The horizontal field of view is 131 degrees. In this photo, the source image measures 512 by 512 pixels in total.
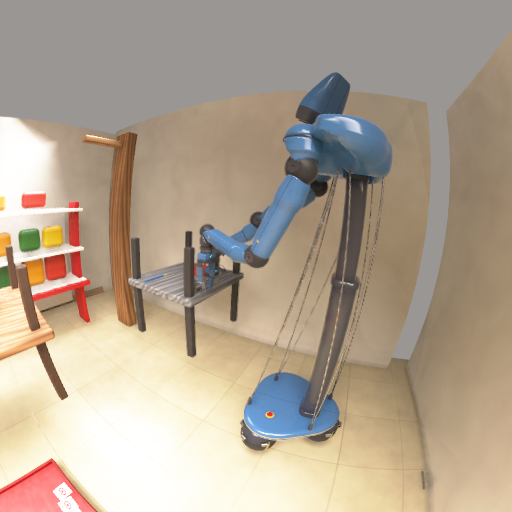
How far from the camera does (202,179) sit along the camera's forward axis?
2.164m

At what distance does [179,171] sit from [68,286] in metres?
1.712

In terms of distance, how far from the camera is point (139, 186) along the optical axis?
255.3 centimetres

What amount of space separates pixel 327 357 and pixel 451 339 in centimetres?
104.3

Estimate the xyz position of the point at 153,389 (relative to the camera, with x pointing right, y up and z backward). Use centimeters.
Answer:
(-77.3, -100.7, -135.3)

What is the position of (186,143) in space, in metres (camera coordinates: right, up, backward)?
(-0.769, 1.244, -2.174)

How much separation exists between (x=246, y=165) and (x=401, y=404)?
2498 mm

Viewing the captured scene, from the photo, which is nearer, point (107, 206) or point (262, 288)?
point (262, 288)

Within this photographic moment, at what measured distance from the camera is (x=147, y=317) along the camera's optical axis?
239.9cm

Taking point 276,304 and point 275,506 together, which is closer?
point 275,506

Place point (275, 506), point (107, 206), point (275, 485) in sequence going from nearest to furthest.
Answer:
point (275, 506)
point (275, 485)
point (107, 206)

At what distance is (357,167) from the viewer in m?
0.663

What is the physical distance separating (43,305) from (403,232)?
152.09 inches

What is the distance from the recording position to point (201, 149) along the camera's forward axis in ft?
6.935

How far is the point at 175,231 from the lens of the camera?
2.406 metres

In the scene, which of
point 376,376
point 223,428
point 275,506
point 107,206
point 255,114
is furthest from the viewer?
point 107,206

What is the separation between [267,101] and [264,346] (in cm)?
240.6

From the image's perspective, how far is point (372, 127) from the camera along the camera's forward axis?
0.516 m

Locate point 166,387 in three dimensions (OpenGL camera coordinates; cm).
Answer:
(-68.3, -100.4, -140.6)

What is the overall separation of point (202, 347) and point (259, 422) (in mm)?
1180

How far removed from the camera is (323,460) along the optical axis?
0.882 meters

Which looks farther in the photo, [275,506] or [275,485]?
[275,485]

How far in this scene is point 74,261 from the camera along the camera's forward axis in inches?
73.28
